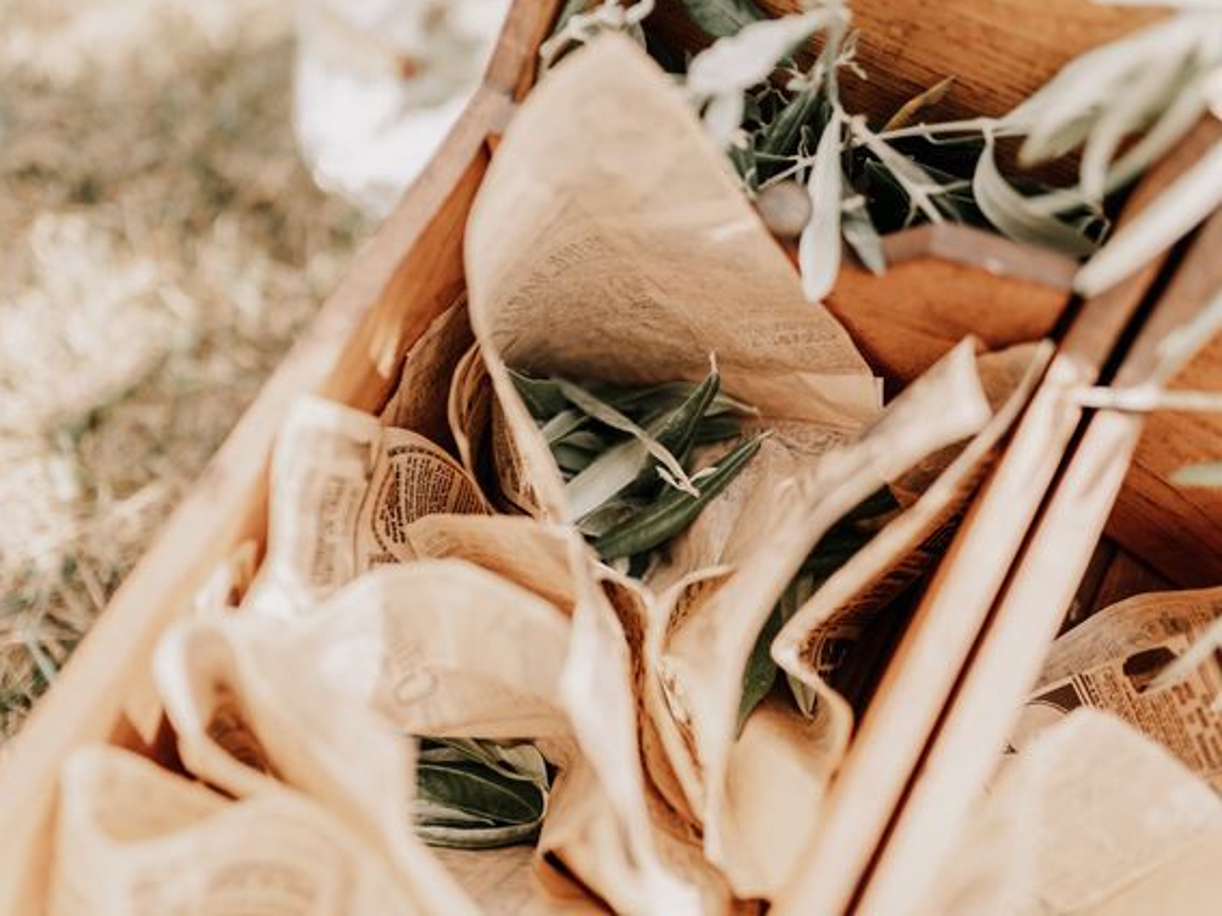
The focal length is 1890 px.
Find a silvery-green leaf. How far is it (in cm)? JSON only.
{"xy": [824, 216], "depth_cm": 63.4}
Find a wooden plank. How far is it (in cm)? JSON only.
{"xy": [938, 311], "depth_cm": 64.1}
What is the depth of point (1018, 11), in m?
0.639
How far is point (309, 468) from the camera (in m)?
0.620
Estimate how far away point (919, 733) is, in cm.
58.2
